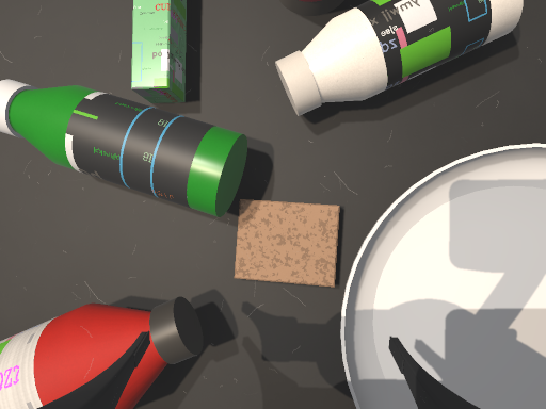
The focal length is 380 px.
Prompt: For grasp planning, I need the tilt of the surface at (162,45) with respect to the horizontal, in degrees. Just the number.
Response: 2

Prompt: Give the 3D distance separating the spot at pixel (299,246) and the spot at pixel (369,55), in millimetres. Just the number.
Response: 102

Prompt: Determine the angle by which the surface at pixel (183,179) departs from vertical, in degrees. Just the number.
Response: 66

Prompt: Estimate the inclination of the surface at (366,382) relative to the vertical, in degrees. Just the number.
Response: 50

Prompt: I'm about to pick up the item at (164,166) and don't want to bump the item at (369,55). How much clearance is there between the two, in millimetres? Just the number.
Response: 29

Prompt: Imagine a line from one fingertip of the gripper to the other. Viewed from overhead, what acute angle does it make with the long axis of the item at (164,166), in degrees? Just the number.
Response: 16

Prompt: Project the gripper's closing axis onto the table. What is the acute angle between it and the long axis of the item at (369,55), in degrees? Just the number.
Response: 25

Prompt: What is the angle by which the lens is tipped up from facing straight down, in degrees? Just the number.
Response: 7

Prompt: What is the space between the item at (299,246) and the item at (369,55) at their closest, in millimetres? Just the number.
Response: 47

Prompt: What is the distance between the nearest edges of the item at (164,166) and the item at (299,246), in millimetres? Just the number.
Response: 4

